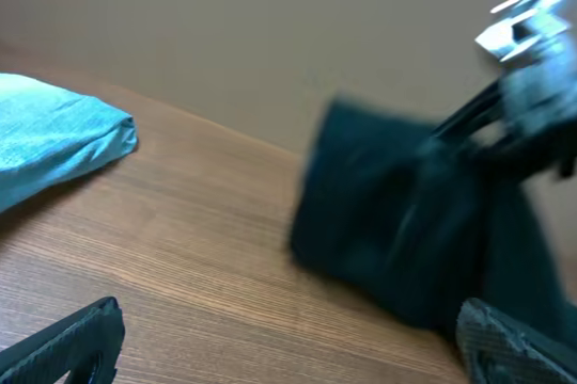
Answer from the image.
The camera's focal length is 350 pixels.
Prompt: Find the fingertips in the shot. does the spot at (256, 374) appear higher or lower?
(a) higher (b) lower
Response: b

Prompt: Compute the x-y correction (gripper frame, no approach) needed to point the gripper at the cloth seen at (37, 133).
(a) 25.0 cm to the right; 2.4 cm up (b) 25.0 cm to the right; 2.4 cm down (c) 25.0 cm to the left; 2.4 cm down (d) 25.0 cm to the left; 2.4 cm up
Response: c

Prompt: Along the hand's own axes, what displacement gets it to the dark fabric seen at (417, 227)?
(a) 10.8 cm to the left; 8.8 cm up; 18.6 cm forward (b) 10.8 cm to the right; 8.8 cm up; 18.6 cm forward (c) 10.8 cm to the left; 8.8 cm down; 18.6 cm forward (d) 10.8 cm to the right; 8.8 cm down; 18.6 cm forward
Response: d

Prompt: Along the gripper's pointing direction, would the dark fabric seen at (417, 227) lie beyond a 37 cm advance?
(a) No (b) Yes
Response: a

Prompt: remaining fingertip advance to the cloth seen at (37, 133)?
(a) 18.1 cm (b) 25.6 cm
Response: b

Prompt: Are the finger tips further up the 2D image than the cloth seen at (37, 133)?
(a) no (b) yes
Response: a

